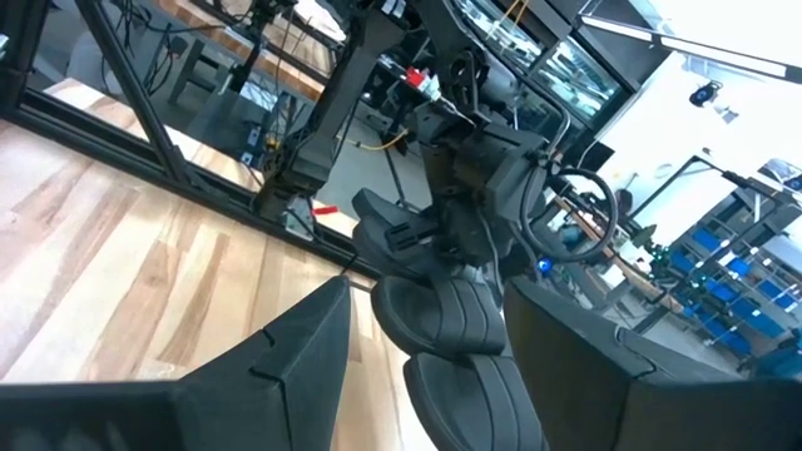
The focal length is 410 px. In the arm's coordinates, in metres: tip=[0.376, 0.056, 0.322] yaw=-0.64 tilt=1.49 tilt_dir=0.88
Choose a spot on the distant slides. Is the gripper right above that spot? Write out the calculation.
Distant slides: pixel (458, 315)
Going straight down, the gripper lands: below the image
Gap right in the image ≈ 0.147 m
Gap up in the image ≈ 0.233 m
Image right, in the arm's axes = (cos(yaw), sin(yaw)) = (cos(-0.64), sin(-0.64)) = (0.802, -0.597)
Image up, in the arm's axes = (-sin(yaw), cos(yaw)) = (0.597, 0.802)
Move = gap right * image right + gap up * image up = 0.147 * (0.802, -0.597) + 0.233 * (0.597, 0.802) = (0.257, 0.099) m
Goal = tip + move = (0.376, 0.056) + (0.257, 0.099) = (0.633, 0.155) m
Length of the move = sqrt(0.257^2 + 0.099^2) = 0.275 m
Lined up (within 0.02 m)? 0.275 >= 0.02, so no
